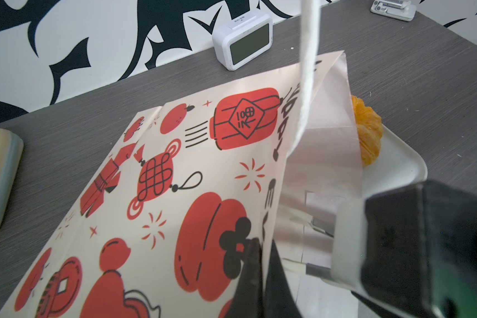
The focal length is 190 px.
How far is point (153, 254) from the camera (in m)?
0.126
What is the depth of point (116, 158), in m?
0.236
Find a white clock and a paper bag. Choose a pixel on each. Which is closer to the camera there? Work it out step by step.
White clock: pixel (243, 38), depth ≈ 38.5 cm
Paper bag: pixel (141, 253), depth ≈ 13.0 cm
Comparison: 13.0 < 38.5
Closer to the camera: paper bag
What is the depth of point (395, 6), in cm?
50.7
